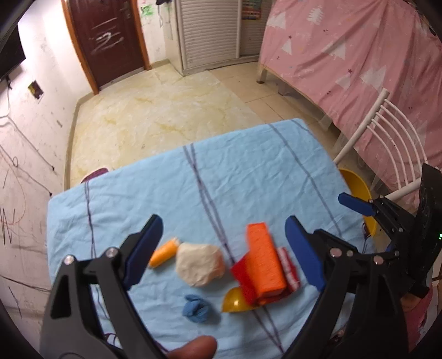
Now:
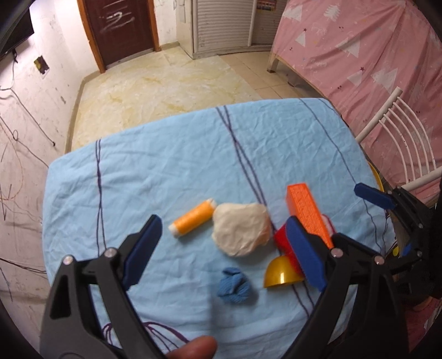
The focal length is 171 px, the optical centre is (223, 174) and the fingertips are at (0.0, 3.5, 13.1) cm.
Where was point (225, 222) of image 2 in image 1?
[182, 260]
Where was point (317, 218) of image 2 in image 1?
[272, 258]
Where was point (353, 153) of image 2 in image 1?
[327, 176]
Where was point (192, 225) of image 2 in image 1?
[161, 260]
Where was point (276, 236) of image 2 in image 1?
[233, 269]
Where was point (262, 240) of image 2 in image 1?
[215, 274]
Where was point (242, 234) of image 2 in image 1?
[197, 270]
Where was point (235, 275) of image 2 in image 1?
[193, 301]
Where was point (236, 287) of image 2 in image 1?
[194, 310]
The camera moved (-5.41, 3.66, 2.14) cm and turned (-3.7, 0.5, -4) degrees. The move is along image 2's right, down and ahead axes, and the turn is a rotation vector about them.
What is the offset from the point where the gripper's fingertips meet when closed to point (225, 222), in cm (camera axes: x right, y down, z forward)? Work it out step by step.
Match in image 1: (182, 260)
Lens distortion: too large to triangulate
Depth ≈ 15.1 cm
Right of the camera = (x - centre x) * depth / focal length = (225 - 223) * 15.1 / 171 = 0.2 cm
Down from the camera = (y - centre y) * depth / focal length = (222 - 174) * 15.1 / 171 = 4.2 cm
Offset = (right, down, depth) - fingertips = (0.2, 4.2, 15.1) - (0.0, 3.5, 13.1) = (0.2, 0.7, 2.0) cm
Between the fingers? no
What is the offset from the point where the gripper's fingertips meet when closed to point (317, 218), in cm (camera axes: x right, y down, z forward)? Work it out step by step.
Match in image 1: (272, 258)
Lens distortion: too large to triangulate
Depth ≈ 14.4 cm
Right of the camera ≈ 9.1 cm
Down from the camera ≈ 4.3 cm
Offset = (right, down, depth) - fingertips = (9.1, 4.3, 14.4) - (0.0, 3.5, 13.1) = (9.1, 0.8, 1.3) cm
Between the fingers? no
